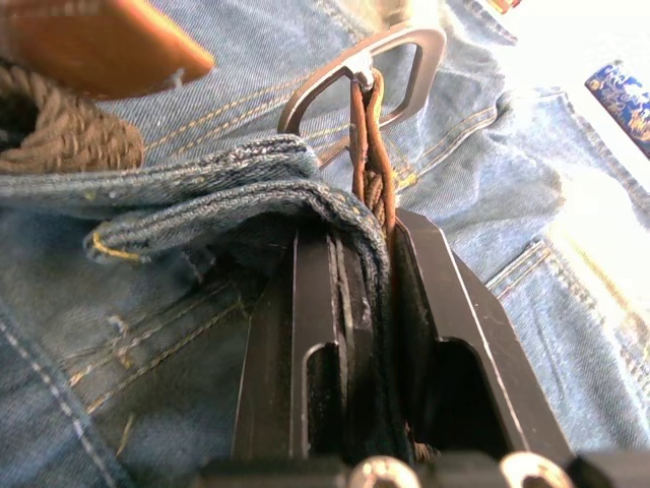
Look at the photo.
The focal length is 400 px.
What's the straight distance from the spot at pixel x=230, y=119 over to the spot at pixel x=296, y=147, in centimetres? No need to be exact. 8 cm
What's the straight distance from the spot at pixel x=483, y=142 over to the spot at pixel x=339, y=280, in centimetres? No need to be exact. 19 cm
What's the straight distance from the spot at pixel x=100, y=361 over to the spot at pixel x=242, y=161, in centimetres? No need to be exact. 5 cm
